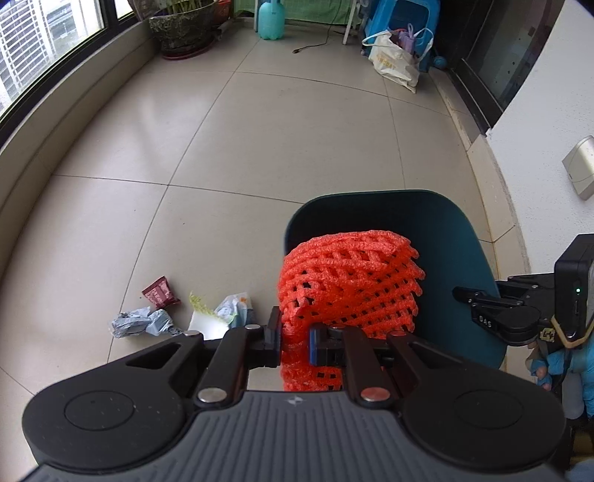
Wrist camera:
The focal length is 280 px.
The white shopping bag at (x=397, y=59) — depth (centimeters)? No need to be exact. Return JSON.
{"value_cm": 81}
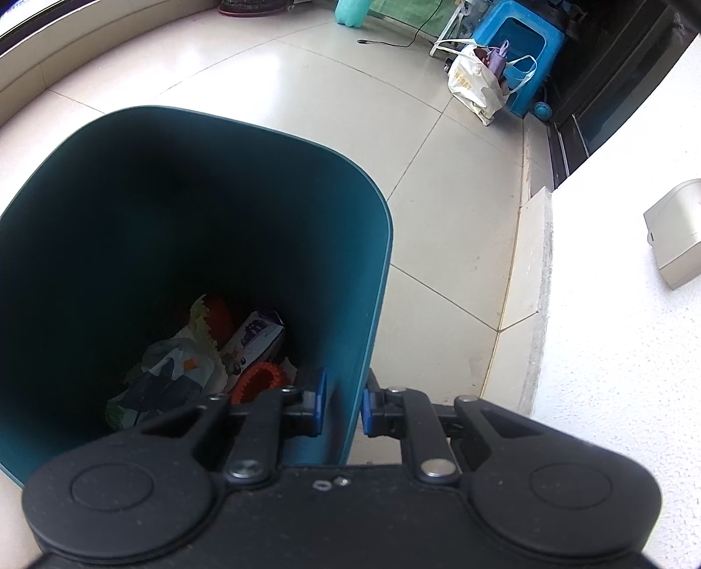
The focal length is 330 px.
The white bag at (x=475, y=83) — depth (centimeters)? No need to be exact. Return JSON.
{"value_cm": 72}
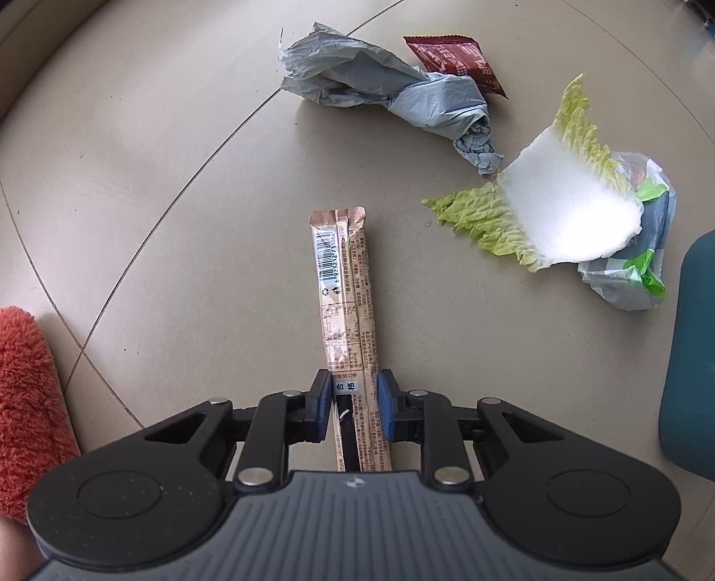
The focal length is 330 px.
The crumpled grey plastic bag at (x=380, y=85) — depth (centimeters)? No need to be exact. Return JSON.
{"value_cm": 16}
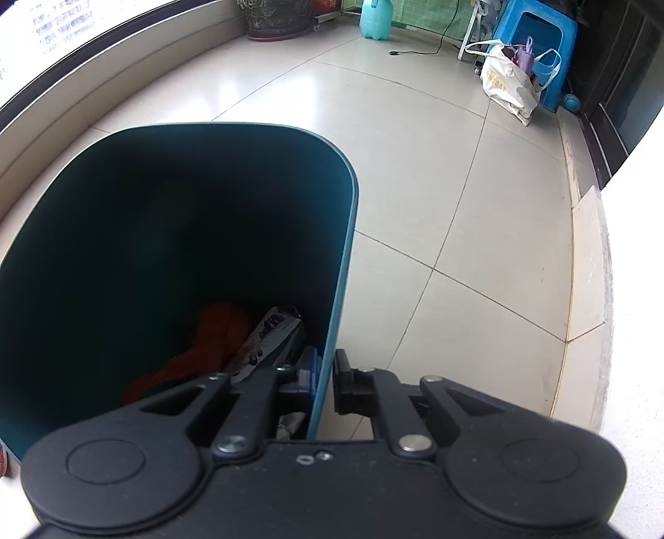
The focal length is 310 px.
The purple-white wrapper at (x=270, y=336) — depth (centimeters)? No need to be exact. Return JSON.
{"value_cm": 31}
